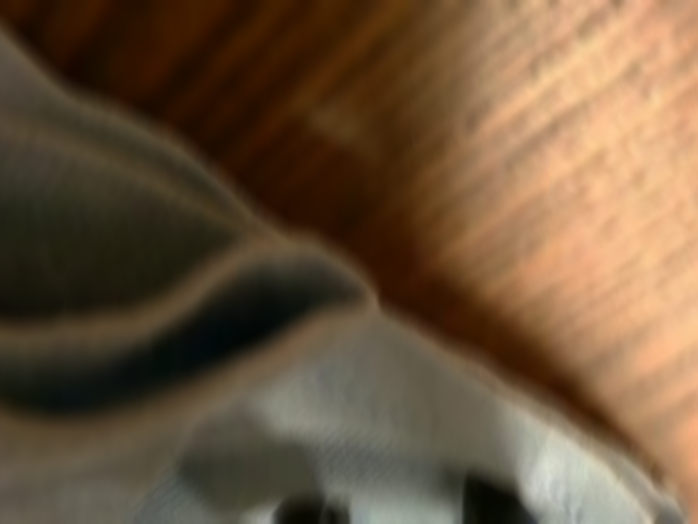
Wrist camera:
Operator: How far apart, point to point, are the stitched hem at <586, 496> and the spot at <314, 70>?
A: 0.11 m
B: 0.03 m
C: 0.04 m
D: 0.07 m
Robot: D
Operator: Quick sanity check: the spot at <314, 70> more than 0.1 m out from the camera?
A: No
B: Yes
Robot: A
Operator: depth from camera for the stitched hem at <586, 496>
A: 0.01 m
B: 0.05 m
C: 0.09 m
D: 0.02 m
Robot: C
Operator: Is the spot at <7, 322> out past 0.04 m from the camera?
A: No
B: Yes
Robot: B
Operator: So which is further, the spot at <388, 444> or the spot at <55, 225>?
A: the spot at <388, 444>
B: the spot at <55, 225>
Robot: A
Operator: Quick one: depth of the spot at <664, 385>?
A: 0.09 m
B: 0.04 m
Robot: A
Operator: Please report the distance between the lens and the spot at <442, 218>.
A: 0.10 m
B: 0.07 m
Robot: B
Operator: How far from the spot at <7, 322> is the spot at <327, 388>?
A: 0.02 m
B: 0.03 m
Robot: B
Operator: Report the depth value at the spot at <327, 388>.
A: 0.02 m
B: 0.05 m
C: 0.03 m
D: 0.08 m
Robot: D
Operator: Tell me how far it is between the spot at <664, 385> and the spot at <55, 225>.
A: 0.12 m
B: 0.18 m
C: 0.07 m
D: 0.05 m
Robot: C
